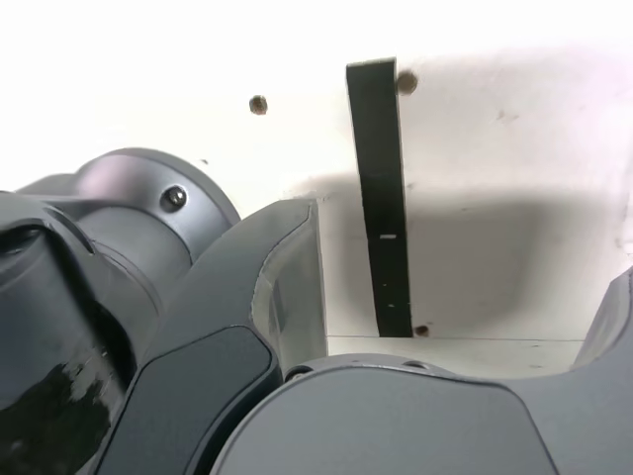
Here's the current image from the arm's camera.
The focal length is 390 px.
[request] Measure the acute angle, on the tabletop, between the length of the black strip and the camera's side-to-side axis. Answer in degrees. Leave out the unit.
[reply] 80
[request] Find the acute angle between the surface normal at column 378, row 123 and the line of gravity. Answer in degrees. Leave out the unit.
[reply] 0
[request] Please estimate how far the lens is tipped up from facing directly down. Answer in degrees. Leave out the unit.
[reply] 32
